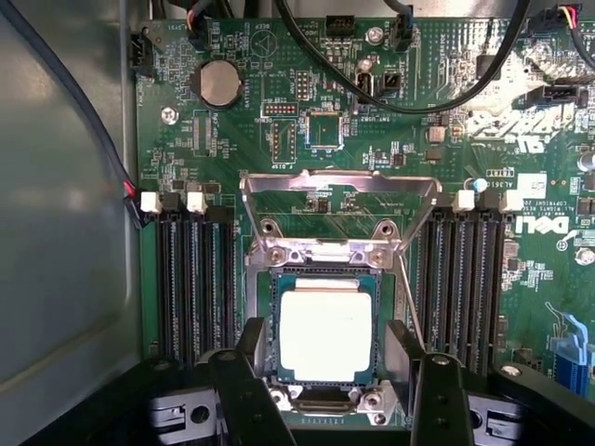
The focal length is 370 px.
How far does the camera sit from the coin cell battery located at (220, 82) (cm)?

Depth: 16.6 cm.

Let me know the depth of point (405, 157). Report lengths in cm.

About 17.0 cm from the camera.

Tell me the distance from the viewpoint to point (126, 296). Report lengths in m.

Estimated at 0.174 m.

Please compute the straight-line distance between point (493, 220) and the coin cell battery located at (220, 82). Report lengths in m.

Best guess: 0.137 m.

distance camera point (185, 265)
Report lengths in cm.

Its depth is about 17.5 cm.

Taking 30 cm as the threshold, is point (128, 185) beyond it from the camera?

no

